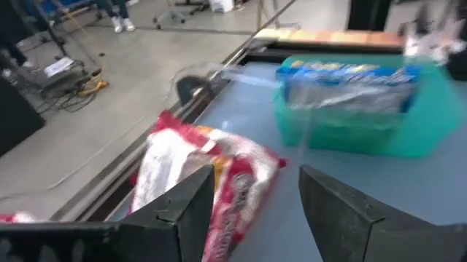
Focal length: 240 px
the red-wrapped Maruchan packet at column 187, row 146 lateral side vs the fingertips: left
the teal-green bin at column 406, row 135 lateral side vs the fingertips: right
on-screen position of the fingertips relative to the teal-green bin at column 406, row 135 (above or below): below
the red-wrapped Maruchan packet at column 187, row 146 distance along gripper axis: 0.07 m
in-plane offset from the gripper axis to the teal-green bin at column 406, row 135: right 0.17 m; down 0.03 m
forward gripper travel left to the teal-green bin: 0.14 m
